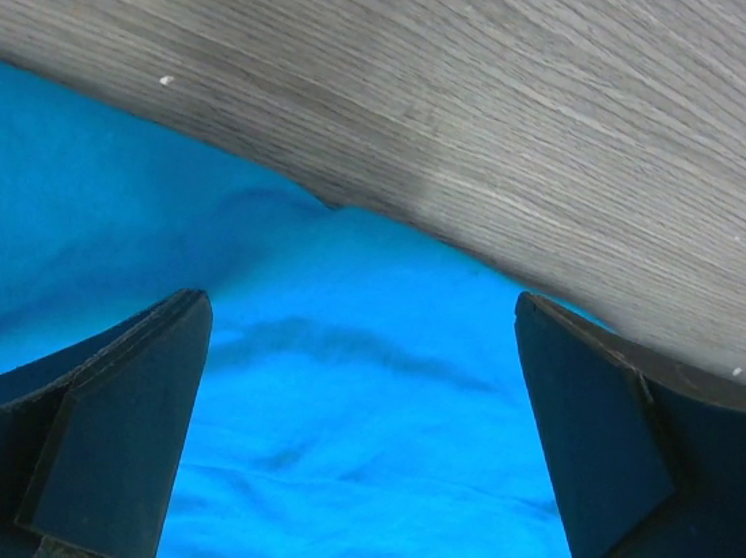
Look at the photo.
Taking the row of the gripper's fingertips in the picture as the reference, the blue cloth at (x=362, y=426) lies below it.
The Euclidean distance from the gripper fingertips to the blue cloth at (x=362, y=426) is 94 mm.
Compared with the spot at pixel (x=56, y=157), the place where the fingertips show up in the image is lower.
